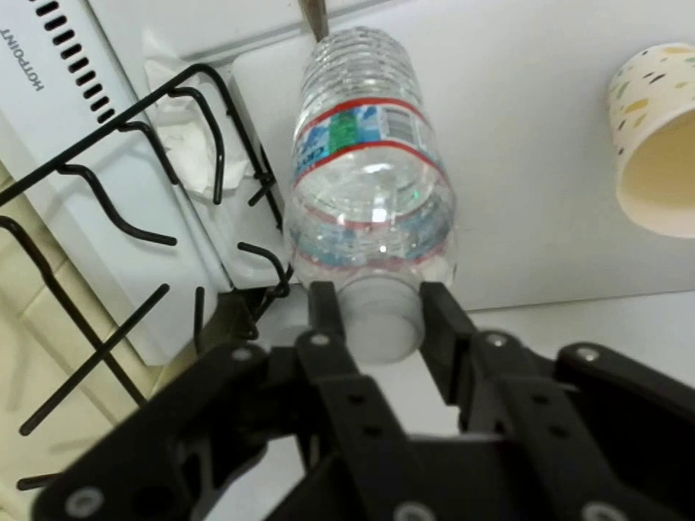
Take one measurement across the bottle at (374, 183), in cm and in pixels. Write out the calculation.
Actual span ≈ 5.6 cm
Endpoints: (292, 180), (451, 186)
Span in the image = √((451 - 292)² + (186 - 180)²) = 159 px
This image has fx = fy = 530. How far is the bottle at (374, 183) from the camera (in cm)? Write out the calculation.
Depth = focal length · actual span / span in the image = 530 · 5.6 / 159 = 18.7 cm
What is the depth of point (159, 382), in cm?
54.4
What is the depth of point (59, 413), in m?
0.430
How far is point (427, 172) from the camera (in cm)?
18.3
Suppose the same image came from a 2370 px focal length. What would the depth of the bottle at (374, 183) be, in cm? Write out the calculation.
Depth = focal length · actual span / span in the image = 2370 · 5.6 / 159 = 83.5 cm
